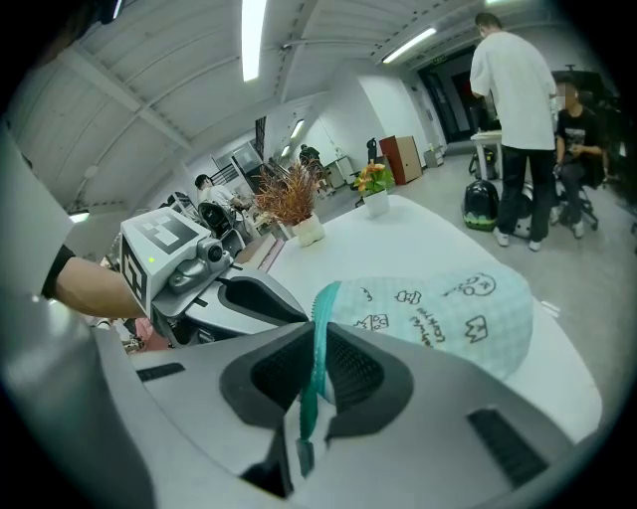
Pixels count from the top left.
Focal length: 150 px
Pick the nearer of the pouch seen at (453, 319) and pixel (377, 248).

The pouch seen at (453, 319) is closer.

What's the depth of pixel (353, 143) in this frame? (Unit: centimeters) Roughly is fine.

Roughly 305 cm from the viewpoint.

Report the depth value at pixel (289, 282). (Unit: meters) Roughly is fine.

About 0.36 m from the camera.

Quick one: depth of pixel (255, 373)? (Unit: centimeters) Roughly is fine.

Somewhere near 5 cm.

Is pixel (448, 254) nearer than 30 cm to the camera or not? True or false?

true

